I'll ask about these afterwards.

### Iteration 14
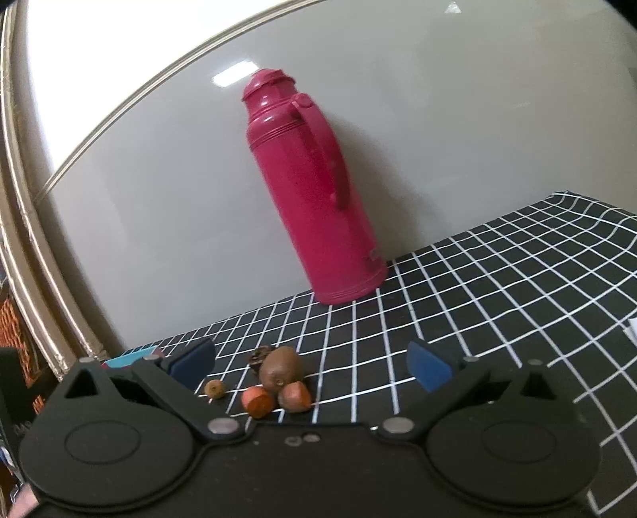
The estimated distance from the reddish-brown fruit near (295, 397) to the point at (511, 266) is 31.8 centimetres.
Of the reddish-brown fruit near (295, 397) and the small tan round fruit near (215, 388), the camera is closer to the reddish-brown fruit.

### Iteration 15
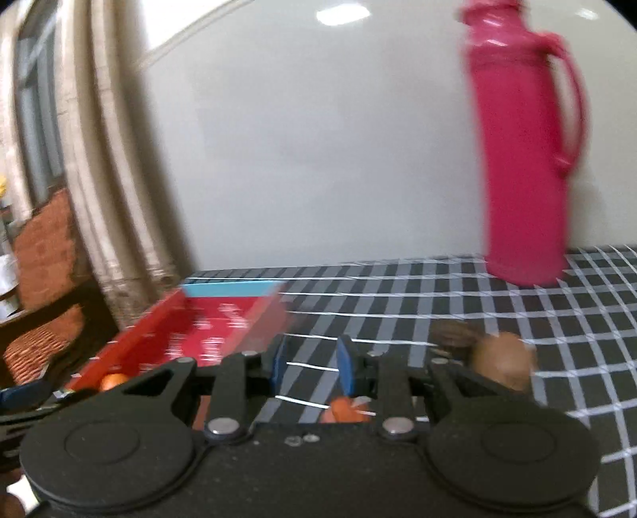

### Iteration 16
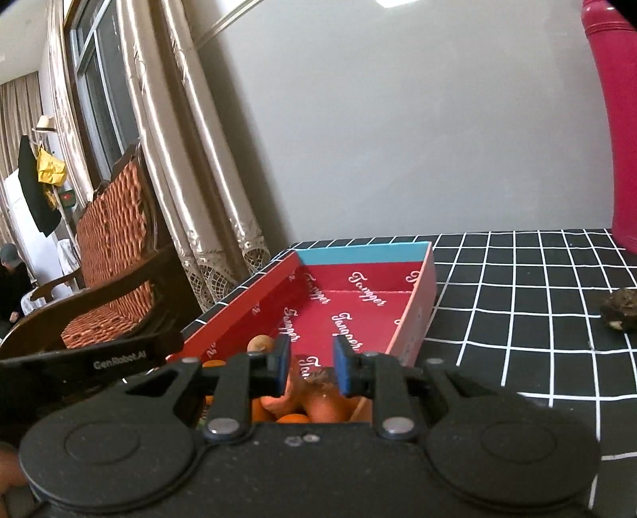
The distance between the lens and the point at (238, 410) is 6.2 centimetres.
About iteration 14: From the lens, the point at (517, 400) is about 5.7 centimetres away.
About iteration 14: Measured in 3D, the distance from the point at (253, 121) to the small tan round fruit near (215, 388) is 38.1 centimetres.
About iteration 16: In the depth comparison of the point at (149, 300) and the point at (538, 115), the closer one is the point at (538, 115).
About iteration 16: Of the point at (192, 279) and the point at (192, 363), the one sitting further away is the point at (192, 279).
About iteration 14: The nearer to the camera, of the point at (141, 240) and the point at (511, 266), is the point at (511, 266).
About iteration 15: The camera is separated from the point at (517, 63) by 20.4 centimetres.
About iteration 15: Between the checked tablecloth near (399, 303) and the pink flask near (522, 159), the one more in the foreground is the pink flask.
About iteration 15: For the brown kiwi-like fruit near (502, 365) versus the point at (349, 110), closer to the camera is the brown kiwi-like fruit near (502, 365).
